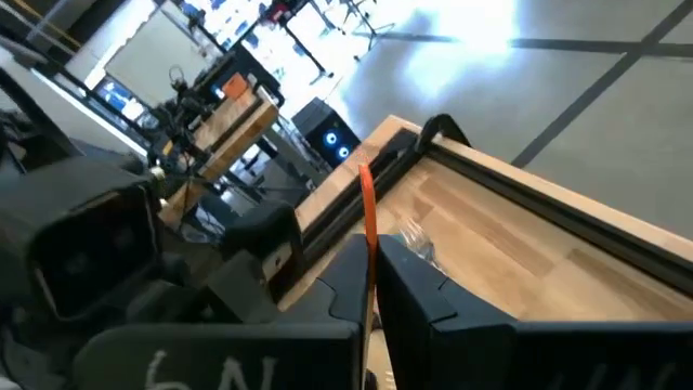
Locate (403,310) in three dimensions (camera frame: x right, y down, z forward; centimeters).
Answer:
(1.3, 2.5, 7.8)

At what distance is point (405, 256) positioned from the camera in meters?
0.089

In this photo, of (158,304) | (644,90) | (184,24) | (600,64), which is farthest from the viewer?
(184,24)

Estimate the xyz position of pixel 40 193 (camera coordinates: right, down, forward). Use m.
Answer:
(-0.104, 0.000, 0.120)

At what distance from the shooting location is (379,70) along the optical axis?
10.824ft

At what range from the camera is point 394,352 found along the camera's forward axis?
85mm

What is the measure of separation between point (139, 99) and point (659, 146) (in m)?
3.856

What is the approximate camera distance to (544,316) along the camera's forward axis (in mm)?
312

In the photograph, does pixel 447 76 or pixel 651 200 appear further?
pixel 447 76

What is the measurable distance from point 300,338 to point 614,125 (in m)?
1.708

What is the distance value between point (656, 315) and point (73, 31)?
5.280m

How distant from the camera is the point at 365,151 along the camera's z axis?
2.321 ft

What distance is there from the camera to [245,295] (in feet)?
0.481

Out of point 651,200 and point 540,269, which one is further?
point 651,200

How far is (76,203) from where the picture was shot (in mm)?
119

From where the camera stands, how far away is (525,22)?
219.8 centimetres

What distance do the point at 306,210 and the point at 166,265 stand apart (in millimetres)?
556
